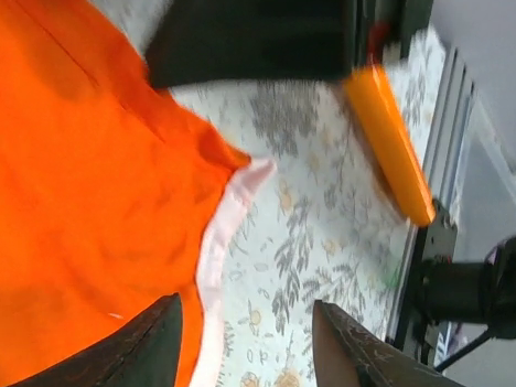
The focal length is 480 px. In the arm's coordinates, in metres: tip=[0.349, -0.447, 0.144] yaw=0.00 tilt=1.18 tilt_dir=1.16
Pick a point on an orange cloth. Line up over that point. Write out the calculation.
Orange cloth: at (6, 182)
Going straight down, the gripper lands at: (102, 315)
Offset right in the image ~ -0.044 m
Offset up in the image ~ 0.055 m
Image right, in the arm's axes = (cos(yaw), sin(yaw)) = (cos(0.00), sin(0.00)) = (1.000, 0.000)
Image up, in the arm's axes = (-sin(yaw), cos(yaw)) = (0.000, 1.000)
Move = offset right * image right + offset up * image up = -0.044 * (1.000, 0.000) + 0.055 * (0.000, 1.000) = (-0.044, 0.055) m
Goal = tip + move = (0.349, -0.447) + (-0.044, 0.055) = (0.305, -0.392) m
Distance to move = sqrt((-0.044)**2 + 0.055**2) = 0.070 m
Lined up already (within 0.02 m)? 0.070 >= 0.02, so no
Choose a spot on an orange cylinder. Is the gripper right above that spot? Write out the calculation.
Orange cylinder: at (366, 86)
Going straight down, the gripper lands at: (102, 315)
Offset right in the image ~ 0.214 m
Offset up in the image ~ 0.186 m
Image right, in the arm's axes = (cos(yaw), sin(yaw)) = (cos(0.00), sin(0.00)) = (1.000, 0.000)
Image up, in the arm's axes = (-sin(yaw), cos(yaw)) = (0.000, 1.000)
Move = offset right * image right + offset up * image up = 0.214 * (1.000, 0.000) + 0.186 * (0.000, 1.000) = (0.214, 0.186) m
Goal = tip + move = (0.349, -0.447) + (0.214, 0.186) = (0.563, -0.261) m
Distance to move = sqrt(0.214**2 + 0.186**2) = 0.284 m
Lined up (within 0.02 m)? 0.284 >= 0.02, so no
